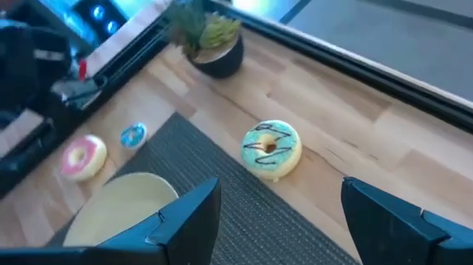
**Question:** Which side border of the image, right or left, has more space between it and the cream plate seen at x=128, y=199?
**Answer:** Right

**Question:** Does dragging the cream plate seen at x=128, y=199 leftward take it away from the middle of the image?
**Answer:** Yes

